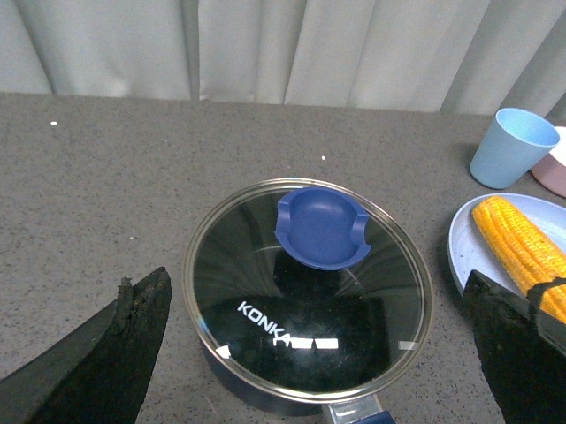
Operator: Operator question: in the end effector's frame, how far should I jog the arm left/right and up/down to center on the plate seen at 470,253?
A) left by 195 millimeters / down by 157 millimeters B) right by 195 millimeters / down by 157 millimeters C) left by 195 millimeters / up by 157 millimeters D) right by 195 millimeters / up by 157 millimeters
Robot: B
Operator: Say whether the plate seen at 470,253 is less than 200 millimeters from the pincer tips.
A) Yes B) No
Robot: B
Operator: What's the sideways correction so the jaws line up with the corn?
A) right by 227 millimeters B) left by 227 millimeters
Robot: A
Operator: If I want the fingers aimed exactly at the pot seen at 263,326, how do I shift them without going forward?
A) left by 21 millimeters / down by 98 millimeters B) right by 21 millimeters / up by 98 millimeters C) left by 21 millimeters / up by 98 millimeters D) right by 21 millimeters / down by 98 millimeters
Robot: A
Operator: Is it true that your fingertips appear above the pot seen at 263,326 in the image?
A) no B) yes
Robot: B
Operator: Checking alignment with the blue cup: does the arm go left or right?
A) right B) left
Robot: A
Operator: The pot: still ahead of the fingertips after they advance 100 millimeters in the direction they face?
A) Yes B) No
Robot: B
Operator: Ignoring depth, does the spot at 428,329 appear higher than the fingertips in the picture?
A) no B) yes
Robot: A
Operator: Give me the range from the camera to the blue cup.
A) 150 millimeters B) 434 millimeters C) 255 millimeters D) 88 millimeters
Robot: B
